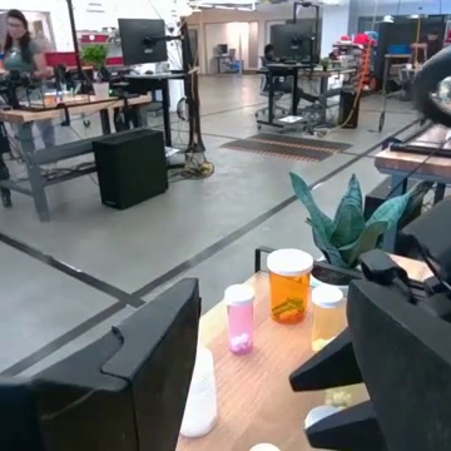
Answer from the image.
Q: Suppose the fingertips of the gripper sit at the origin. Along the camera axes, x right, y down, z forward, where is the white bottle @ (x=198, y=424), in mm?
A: (-44, 127, 192)
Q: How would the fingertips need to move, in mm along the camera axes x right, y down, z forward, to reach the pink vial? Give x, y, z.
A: (-14, 39, 250)
